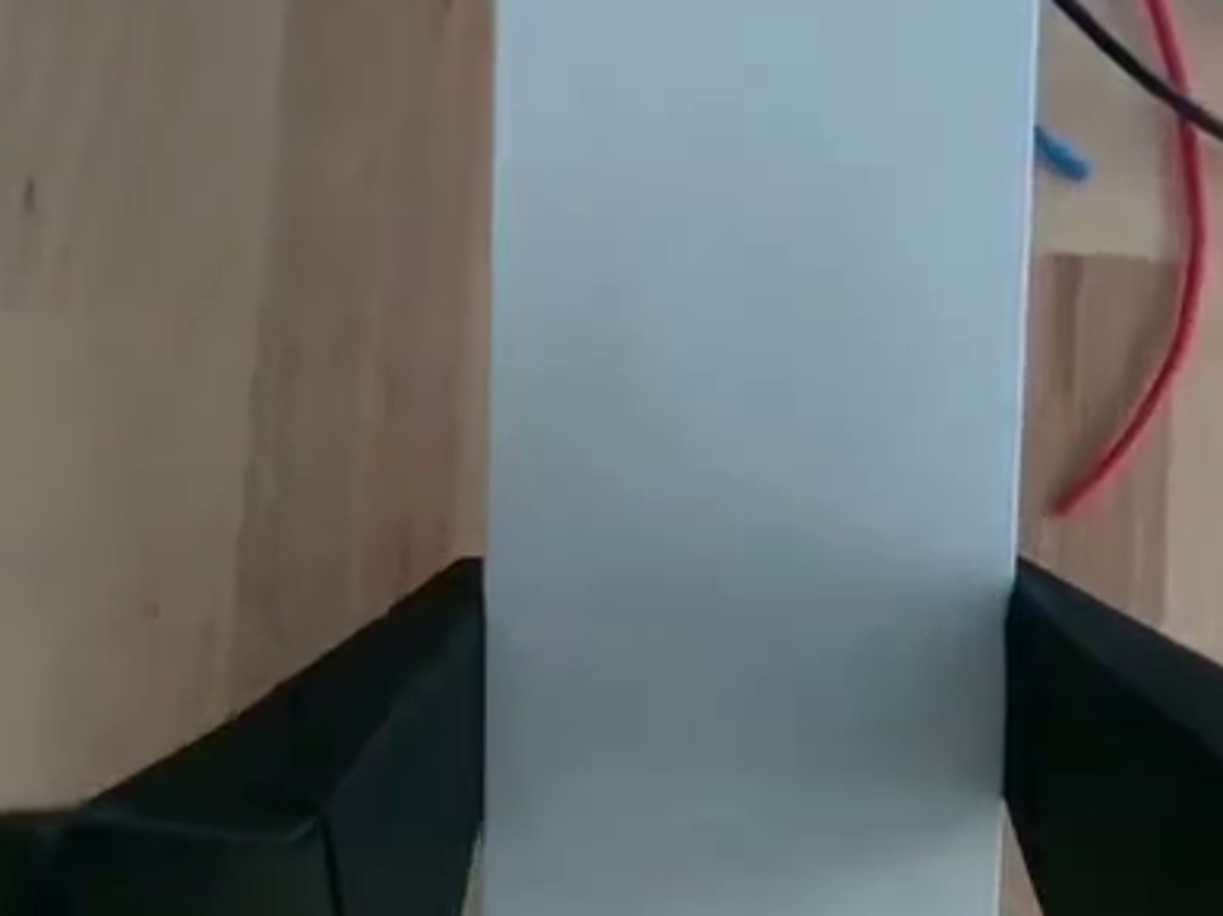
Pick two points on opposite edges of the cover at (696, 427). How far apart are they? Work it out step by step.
Physical span: about 4.6 cm
Endpoints: (490, 424), (1021, 434)
Span in pixels = sqrt((1021 - 490)^2 + (434 - 424)^2) = 531 px
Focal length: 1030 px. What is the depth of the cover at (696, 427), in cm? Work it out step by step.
Distance = focal length * physical span / span in pixels = 1030 * 4.6 / 531 = 8.9 cm
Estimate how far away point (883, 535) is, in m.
0.09
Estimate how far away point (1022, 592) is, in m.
0.09
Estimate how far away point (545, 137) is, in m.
0.09
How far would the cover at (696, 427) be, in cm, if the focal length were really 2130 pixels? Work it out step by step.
Distance = focal length * physical span / span in pixels = 2130 * 4.6 / 531 = 18.5 cm
